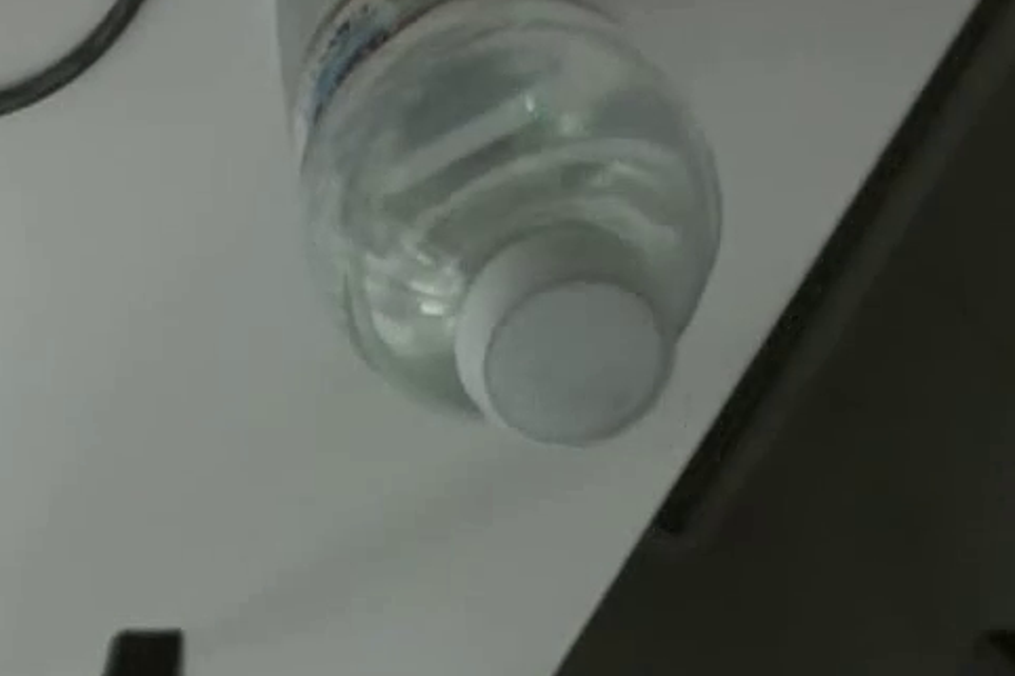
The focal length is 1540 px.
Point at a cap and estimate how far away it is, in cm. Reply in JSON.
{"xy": [559, 346], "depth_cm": 19.6}
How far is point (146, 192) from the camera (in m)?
0.393
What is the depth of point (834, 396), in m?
1.096
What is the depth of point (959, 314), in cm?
98.9
